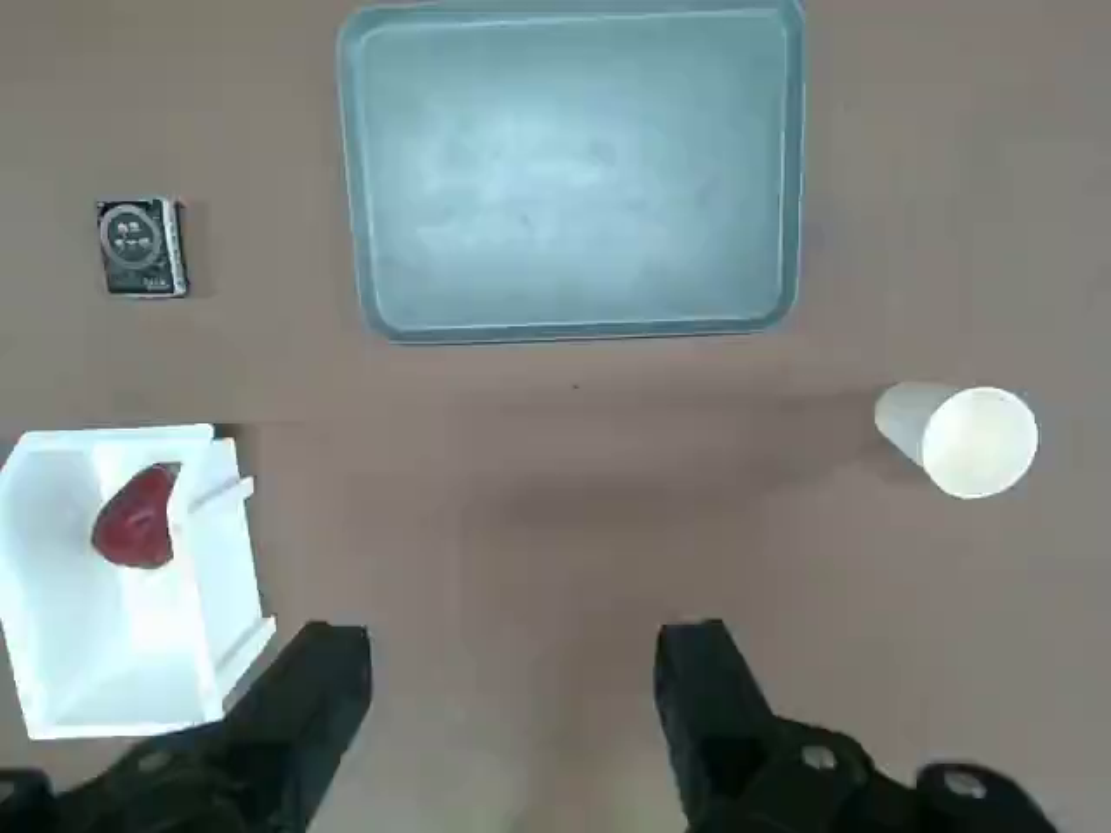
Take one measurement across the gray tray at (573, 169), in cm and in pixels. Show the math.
Actual span ~ 35.4 cm
Edges: (348, 171), (801, 171)
Apparent span = 801 - 348 = 453 px
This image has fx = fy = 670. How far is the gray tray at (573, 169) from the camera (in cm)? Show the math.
Depth = focal length * actual span / apparent span = 670 * 35.4 / 453 = 52.4 cm
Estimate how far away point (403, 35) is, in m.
0.504
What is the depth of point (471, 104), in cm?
51.3
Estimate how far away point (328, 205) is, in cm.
53.4
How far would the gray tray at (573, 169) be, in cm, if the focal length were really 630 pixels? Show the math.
Depth = focal length * actual span / apparent span = 630 * 35.4 / 453 = 49.2 cm
